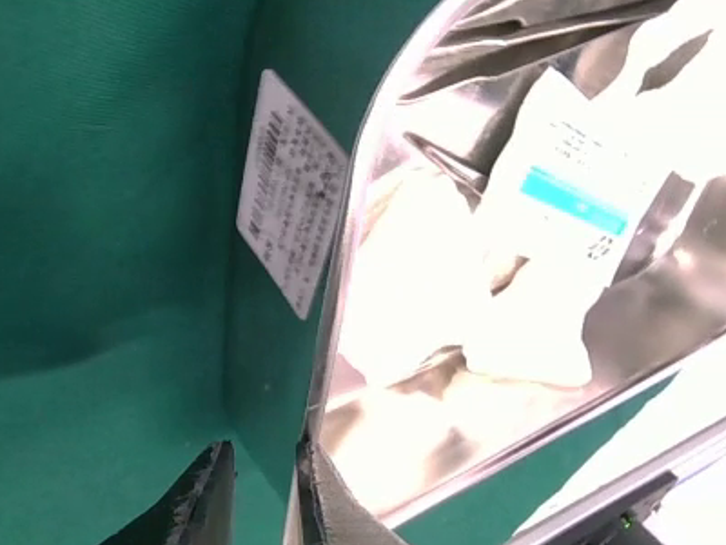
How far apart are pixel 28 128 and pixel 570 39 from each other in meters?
0.129

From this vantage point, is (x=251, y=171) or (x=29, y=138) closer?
(x=29, y=138)

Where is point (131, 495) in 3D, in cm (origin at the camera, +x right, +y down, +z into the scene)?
(-6.5, 6.2, 18.9)

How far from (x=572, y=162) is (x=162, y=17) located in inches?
5.12

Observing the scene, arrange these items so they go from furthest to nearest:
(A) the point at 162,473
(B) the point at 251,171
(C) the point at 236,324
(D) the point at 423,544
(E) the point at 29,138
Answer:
(D) the point at 423,544 → (A) the point at 162,473 → (C) the point at 236,324 → (B) the point at 251,171 → (E) the point at 29,138

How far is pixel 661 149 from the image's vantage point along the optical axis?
0.762 ft

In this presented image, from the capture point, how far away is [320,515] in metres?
0.098

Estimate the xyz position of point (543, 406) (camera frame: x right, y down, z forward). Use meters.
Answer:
(0.066, 0.050, 0.264)

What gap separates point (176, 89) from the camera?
130mm

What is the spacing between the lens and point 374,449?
21.5 centimetres

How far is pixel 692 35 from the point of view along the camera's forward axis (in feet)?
0.672

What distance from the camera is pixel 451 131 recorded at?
0.582 ft

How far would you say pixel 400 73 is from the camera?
0.341ft

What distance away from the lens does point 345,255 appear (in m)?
0.117

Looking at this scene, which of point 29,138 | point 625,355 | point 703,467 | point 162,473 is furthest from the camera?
point 703,467

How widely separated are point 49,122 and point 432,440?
157mm

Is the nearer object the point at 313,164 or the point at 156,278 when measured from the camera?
the point at 313,164

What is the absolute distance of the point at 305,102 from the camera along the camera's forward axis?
11.9 centimetres

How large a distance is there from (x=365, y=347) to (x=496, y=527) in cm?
26.7

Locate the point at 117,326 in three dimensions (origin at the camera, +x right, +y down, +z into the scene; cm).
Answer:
(-5.4, 1.2, 15.2)

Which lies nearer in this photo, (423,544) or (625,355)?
(625,355)

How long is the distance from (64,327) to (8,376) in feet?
0.052

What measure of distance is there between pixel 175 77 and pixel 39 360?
0.066 meters
